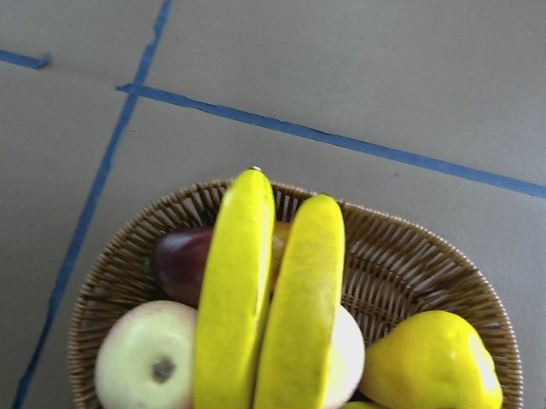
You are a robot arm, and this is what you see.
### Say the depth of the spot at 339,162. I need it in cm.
Roughly 34.3 cm from the viewpoint.

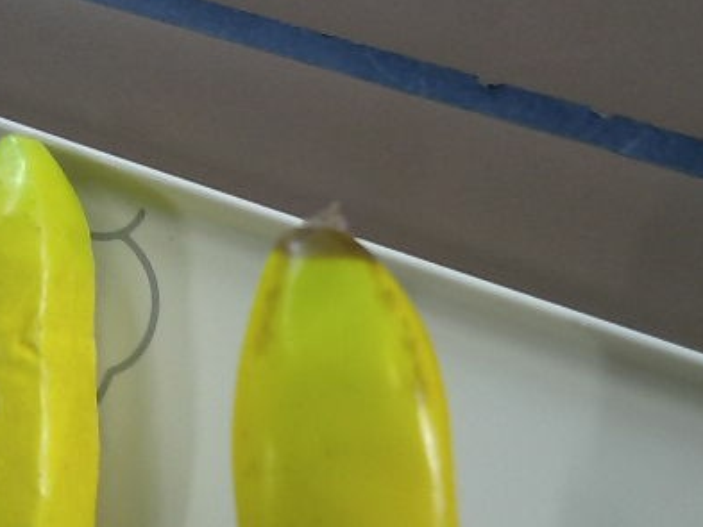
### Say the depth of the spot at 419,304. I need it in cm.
Roughly 22.5 cm from the viewpoint.

